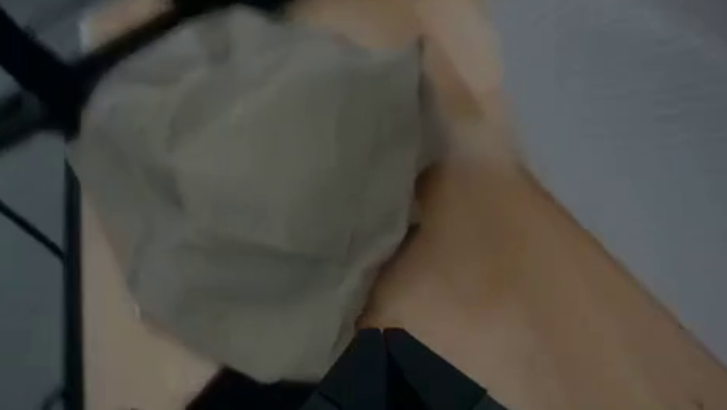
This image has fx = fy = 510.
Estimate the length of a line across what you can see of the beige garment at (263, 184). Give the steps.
Real span ≈ 22.5 cm
Opposite edges: (86, 114), (400, 238)
Span in pixels = √((400 − 86)² + (238 − 114)²) = 338 px
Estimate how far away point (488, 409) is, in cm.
6.9
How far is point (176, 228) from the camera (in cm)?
33.5
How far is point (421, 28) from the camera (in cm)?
45.5
